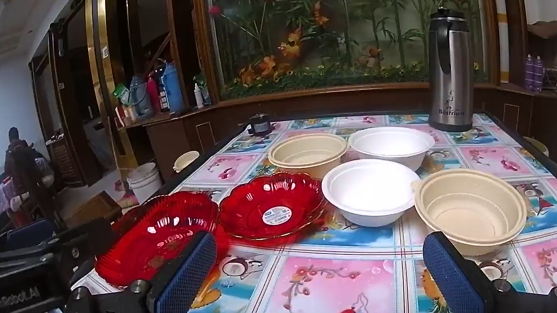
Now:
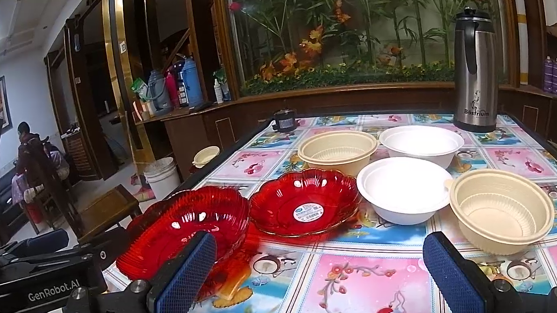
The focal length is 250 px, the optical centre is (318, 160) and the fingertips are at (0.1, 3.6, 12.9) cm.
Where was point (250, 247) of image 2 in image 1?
[221, 250]
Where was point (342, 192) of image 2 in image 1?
[310, 195]
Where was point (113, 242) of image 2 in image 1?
[88, 239]
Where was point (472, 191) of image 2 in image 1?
[441, 192]
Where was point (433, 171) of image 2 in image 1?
[400, 172]
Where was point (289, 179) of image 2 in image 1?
[259, 183]
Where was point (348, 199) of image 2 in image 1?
[316, 201]
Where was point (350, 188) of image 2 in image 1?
[317, 191]
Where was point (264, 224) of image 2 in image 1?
[233, 227]
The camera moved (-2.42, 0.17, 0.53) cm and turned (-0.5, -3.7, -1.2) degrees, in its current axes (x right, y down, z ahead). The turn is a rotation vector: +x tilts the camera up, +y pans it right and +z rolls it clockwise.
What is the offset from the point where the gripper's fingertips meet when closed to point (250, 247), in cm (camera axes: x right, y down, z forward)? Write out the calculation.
In image 1: (221, 250)
Lens distortion: too large to triangulate
Estimated depth ≈ 29.6 cm
Right of the camera ≈ -8.6 cm
Down from the camera ≈ 11.1 cm
From the fingertips = (right, down, depth) - fingertips = (-8.6, 11.1, 29.6) - (0.1, 3.6, 12.9) = (-8.7, 7.5, 16.7) cm
Between the fingers? no
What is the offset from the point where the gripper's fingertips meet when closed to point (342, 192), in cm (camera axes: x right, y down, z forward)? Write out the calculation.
In image 1: (310, 195)
Lens distortion: small
With the camera's turn undone = (310, 195) rotated by (0.5, 3.7, 1.2) degrees = (325, 193)
Parallax in x = 325 - 342 = -17 px
Pixels from centre = 325 - 318 = 7 px
Depth = (focal length · move right - pixels from centre · move ahead) / parallax = (250 · (-2.42) - 7 · 0.53) / (-17) = (-605 - 3.71) / (-17) = -608.71 / (-17) = 35.8 cm
Right of the camera = (x - centre x) · depth / focal length = (342 - 318) · 35.8 / 250 = 3.4 cm
Down from the camera = (y - centre y) · depth / focal length = (192 - 160) · 35.8 / 250 = 4.6 cm
From the fingertips = (right, down, depth) - fingertips = (3.4, 4.6, 35.8) - (0.1, 3.6, 12.9) = (3.3, 1.0, 22.9) cm
Between the fingers? no
